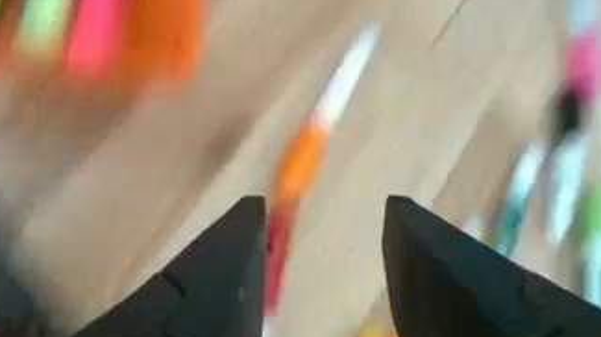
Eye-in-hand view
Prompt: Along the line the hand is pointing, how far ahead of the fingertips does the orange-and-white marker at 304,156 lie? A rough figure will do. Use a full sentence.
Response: Looking down the gripper's axis, the fingertips are behind the orange-and-white marker at 304,156 by 141 millimeters.

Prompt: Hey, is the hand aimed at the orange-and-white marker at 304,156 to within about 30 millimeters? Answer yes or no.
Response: no

